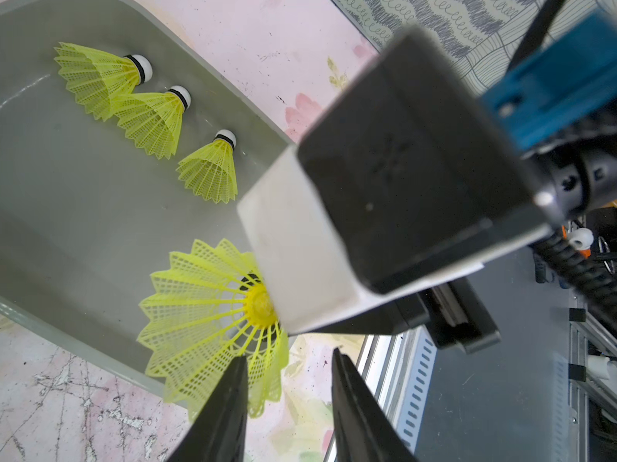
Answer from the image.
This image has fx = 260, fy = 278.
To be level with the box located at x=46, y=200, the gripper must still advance 16.3 centimeters.
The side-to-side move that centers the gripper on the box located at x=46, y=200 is 22.7 centimeters to the left.
